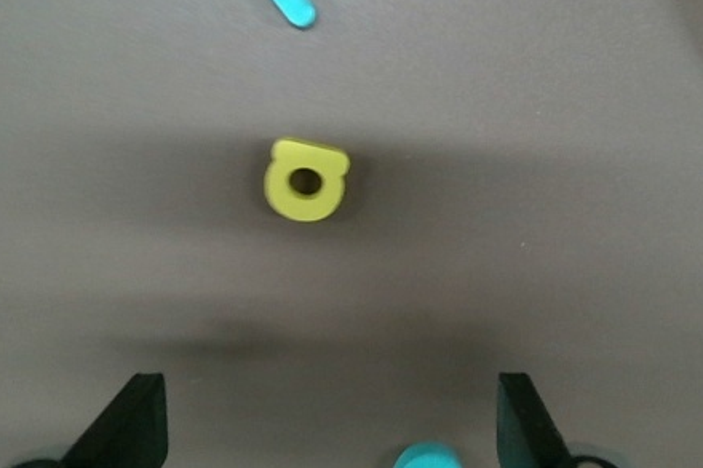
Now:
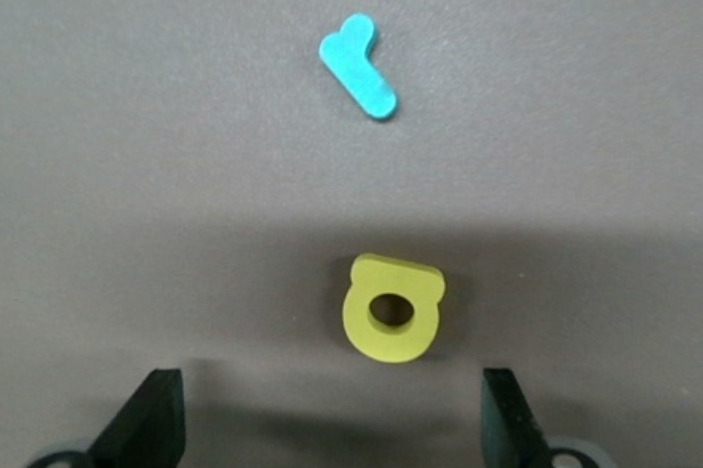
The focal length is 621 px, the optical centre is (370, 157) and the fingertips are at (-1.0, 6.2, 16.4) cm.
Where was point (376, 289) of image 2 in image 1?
[293, 165]
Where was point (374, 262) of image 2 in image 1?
[292, 143]
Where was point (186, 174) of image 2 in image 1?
[131, 66]
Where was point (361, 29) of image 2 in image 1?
out of view
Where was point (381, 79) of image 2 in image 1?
out of view
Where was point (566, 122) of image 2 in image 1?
[449, 37]
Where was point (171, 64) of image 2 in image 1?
out of view
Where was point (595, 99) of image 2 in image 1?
[472, 20]
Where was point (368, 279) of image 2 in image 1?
[287, 156]
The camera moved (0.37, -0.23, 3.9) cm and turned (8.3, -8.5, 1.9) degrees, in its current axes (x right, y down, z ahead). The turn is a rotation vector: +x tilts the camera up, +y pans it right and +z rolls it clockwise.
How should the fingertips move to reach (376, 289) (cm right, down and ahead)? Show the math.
Same point in image 1: (293, 165)
Lens distortion: small
Corrected for the turn = (293, 165) rotated by (-8.3, 8.5, -1.9) degrees = (387, 257)
Shift in y = 257 - 289 = -32 px
Pixels from centre = 257 - 157 = 100 px
Depth = (focal length * move down - pixels from centre * move ahead) / shift = (621 * (-0.23) - 100 * 3.9) / (-32) = (-142.83 - 390) / (-32) = -532.83 / (-32) = 16.7 cm
Right of the camera = (x - centre x) * depth / focal length = (376 - 370) * 16.7 / 621 = 0.2 cm
Down from the camera = (y - centre y) * depth / focal length = (289 - 157) * 16.7 / 621 = 3.5 cm
Offset = (right, down, depth) - fingertips = (0.2, 3.5, 16.7) - (-1.0, 6.2, 16.4) = (1.2, -2.7, 0.3) cm
Between the fingers? no
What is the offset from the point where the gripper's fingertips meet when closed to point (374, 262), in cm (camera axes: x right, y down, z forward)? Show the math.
Same point in image 1: (292, 143)
Lens distortion: small
Corrected for the turn = (292, 143) rotated by (-8.3, 8.5, -1.9) degrees = (386, 234)
Shift in y = 234 - 262 = -28 px
Pixels from centre = 234 - 157 = 77 px
Depth = (focal length * move down - pixels from centre * move ahead) / shift = (621 * (-0.23) - 77 * 3.9) / (-28) = (-142.83 - 300.3) / (-28) = -443.13 / (-28) = 15.8 cm
Right of the camera = (x - centre x) * depth / focal length = (374 - 370) * 15.8 / 621 = 0.1 cm
Down from the camera = (y - centre y) * depth / focal length = (262 - 157) * 15.8 / 621 = 2.7 cm
Offset = (right, down, depth) - fingertips = (0.1, 2.7, 15.8) - (-1.0, 6.2, 16.4) = (1.1, -3.5, -0.6) cm
Between the fingers? no
